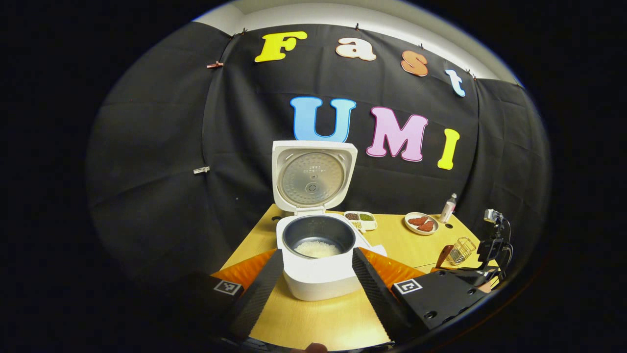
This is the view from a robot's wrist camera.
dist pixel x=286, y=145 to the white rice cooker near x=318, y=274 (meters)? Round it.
About 0.33 m.
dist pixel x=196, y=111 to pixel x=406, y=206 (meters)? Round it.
About 1.35 m.
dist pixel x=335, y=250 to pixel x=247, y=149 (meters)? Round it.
About 0.70 m.
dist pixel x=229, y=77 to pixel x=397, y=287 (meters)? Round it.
About 1.07 m.
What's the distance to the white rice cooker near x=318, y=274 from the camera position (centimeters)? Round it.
About 24 cm.
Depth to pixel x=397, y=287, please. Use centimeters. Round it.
About 6 cm.
